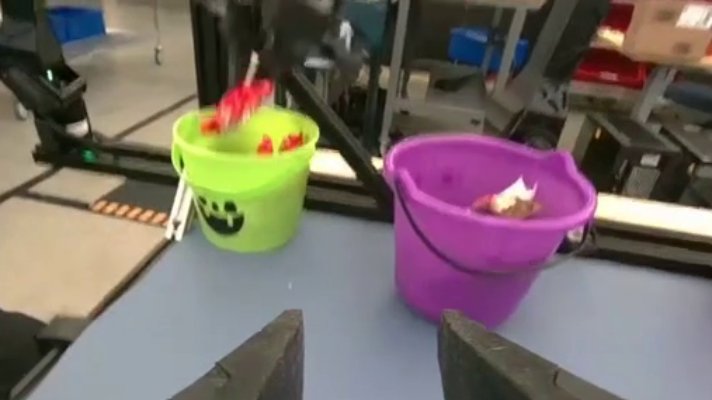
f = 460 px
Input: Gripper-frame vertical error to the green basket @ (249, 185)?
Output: 3.8 cm down
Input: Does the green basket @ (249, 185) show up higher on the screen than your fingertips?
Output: yes
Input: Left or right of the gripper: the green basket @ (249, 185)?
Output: left
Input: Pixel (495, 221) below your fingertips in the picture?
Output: no
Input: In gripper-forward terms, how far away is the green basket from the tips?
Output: 32.0 cm
